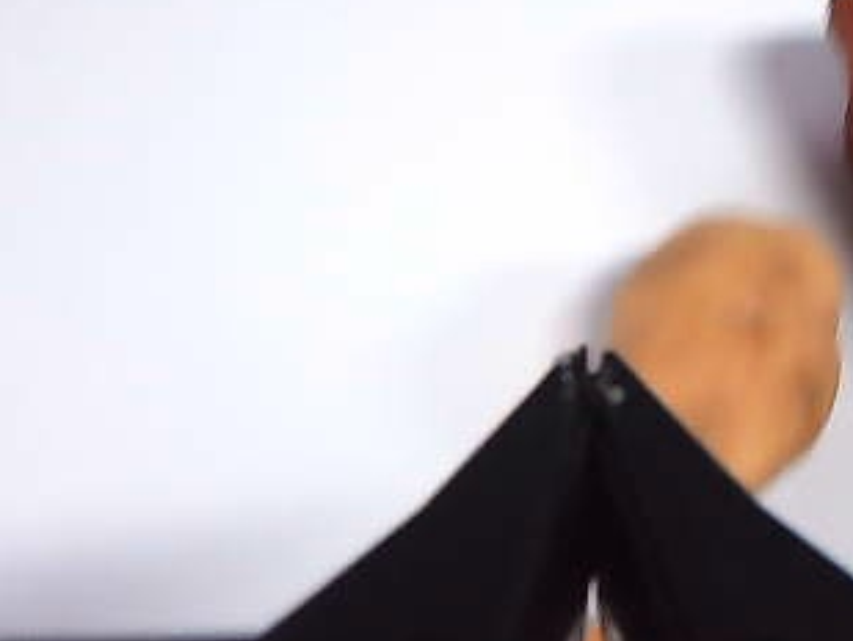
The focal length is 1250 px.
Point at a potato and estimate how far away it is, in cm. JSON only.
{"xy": [730, 338], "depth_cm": 33.4}
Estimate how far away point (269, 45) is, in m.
0.42
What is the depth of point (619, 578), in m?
0.10
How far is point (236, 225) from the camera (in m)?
0.37
